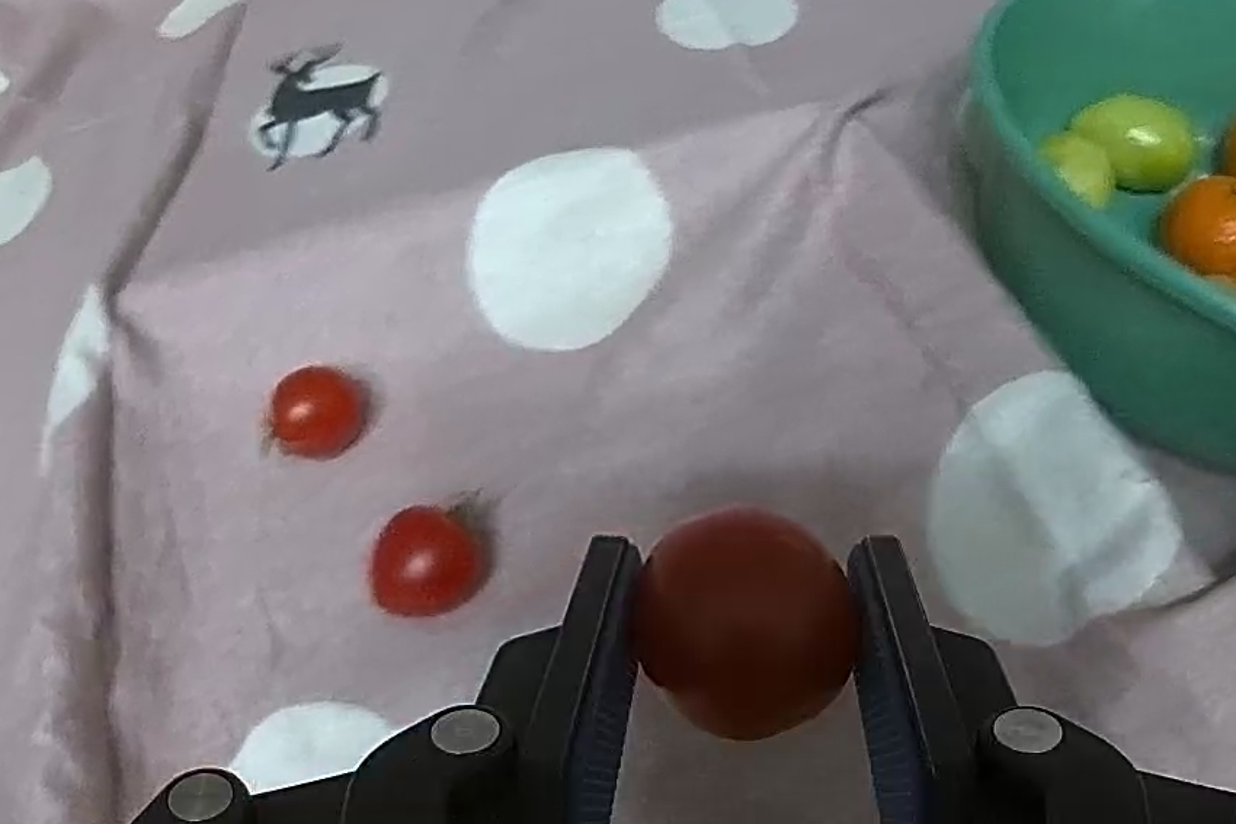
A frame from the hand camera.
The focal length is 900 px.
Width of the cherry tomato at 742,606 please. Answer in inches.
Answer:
1.2in
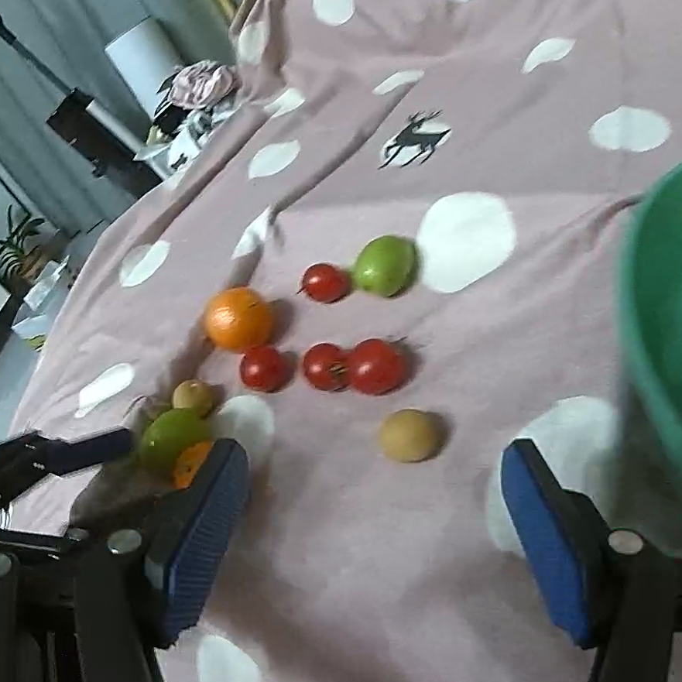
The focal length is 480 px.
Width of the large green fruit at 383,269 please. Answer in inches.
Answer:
1.4in
